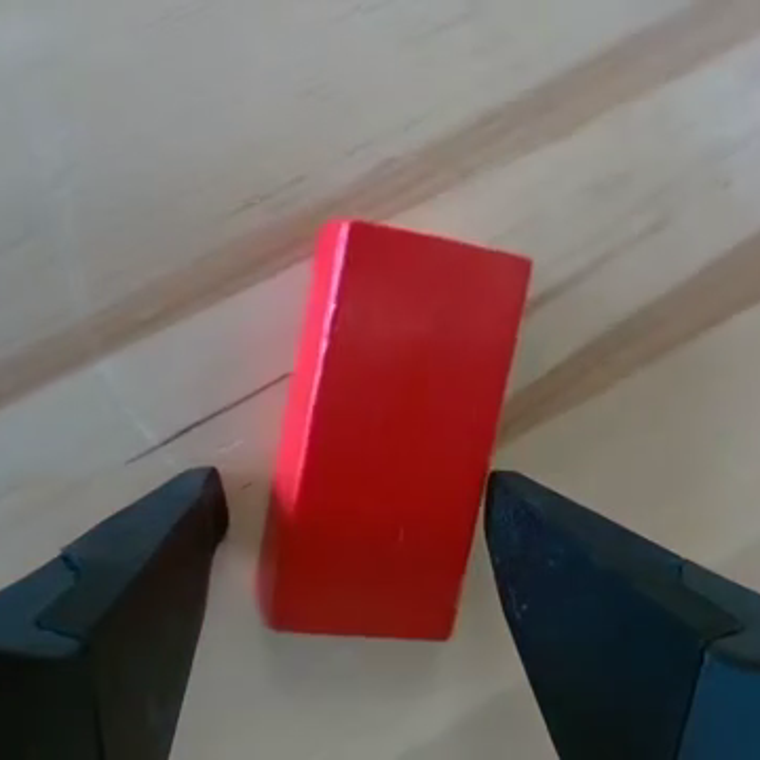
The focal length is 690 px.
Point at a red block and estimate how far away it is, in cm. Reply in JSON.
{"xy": [416, 294], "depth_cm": 9.4}
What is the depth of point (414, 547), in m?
0.10
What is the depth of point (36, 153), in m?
0.10
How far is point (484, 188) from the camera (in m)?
0.11
